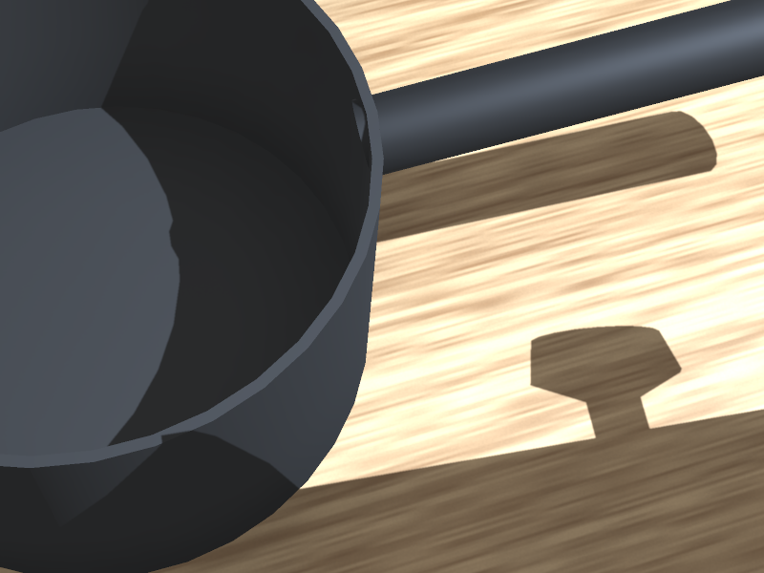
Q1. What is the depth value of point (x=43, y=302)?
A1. 49.2 cm.

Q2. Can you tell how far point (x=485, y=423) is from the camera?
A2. 48.1 cm.

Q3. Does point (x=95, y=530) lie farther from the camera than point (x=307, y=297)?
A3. No.

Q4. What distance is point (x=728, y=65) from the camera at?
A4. 41.5 cm.

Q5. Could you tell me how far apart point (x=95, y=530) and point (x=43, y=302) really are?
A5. 10.1 cm.

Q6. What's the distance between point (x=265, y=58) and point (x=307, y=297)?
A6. 7.6 cm.

